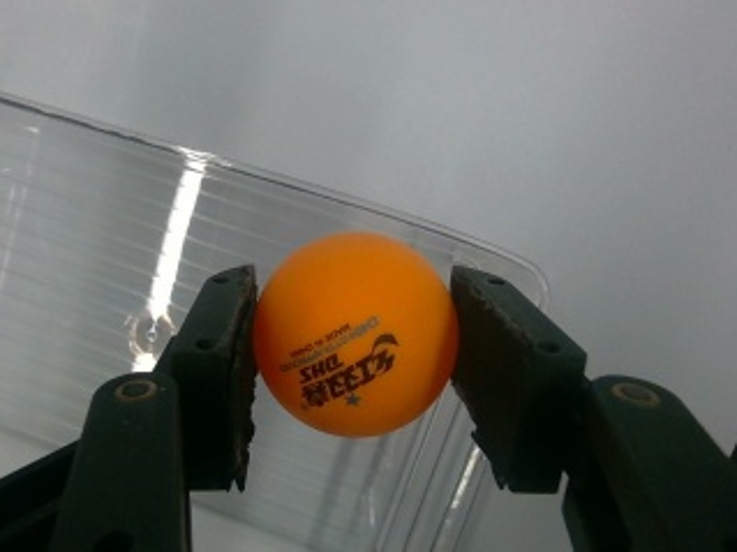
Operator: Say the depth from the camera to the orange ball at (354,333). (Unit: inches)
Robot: Approximately 3.0 inches.
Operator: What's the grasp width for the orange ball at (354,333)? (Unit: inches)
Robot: About 1.3 inches across.
